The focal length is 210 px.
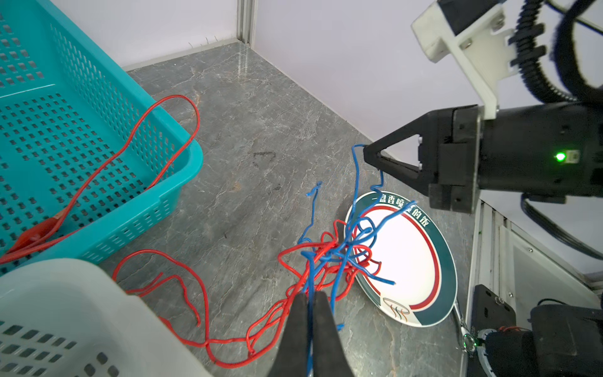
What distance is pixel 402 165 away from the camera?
203 mm

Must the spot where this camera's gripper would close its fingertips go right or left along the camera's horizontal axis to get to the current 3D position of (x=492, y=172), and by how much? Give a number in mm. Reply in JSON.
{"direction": "right", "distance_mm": 128}

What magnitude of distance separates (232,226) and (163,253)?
8.4 centimetres

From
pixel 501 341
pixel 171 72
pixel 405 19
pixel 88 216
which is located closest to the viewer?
pixel 88 216

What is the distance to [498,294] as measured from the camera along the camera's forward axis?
377 mm

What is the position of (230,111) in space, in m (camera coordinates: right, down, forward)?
(-0.147, -0.136, 0.416)

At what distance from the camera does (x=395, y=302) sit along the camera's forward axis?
30.0 cm

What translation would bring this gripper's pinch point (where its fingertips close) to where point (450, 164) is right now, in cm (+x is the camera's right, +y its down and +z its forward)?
(9.7, -6.4, 4.7)

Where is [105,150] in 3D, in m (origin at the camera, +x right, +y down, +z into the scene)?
(-0.283, -0.047, 0.298)

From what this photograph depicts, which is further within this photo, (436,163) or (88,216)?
(88,216)

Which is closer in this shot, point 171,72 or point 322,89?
point 171,72

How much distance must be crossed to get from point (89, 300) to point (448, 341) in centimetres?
41.1

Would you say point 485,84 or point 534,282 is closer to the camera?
point 485,84

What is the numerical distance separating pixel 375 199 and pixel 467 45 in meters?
0.26

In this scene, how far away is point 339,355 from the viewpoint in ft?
0.20

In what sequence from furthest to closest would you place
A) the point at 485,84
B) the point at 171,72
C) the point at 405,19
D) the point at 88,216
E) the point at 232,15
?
the point at 232,15 > the point at 171,72 > the point at 405,19 > the point at 88,216 > the point at 485,84

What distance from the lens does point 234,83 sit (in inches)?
18.28

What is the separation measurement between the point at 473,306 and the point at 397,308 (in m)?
0.16

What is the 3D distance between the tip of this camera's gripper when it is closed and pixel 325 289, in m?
0.22

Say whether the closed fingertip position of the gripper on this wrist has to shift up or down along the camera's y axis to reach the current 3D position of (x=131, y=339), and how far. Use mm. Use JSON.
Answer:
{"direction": "down", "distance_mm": 41}

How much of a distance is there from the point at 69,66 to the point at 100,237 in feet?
0.96

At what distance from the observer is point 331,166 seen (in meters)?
0.42

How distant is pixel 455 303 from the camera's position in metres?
0.34

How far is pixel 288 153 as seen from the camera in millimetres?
403

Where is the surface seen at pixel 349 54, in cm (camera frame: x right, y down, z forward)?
(10.1, -27.9, 48.3)

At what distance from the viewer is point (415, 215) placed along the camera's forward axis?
1.287 feet

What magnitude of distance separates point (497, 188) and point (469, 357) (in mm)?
291
